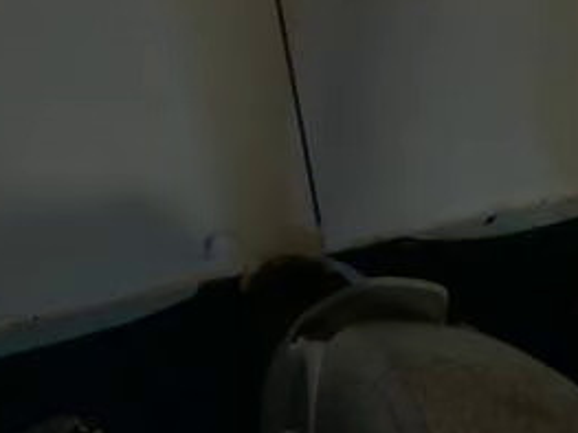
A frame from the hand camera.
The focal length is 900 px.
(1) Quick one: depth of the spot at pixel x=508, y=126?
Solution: 0.613 m
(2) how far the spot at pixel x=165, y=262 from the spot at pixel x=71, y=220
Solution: 0.064 m
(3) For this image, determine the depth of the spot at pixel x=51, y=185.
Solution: 0.566 m
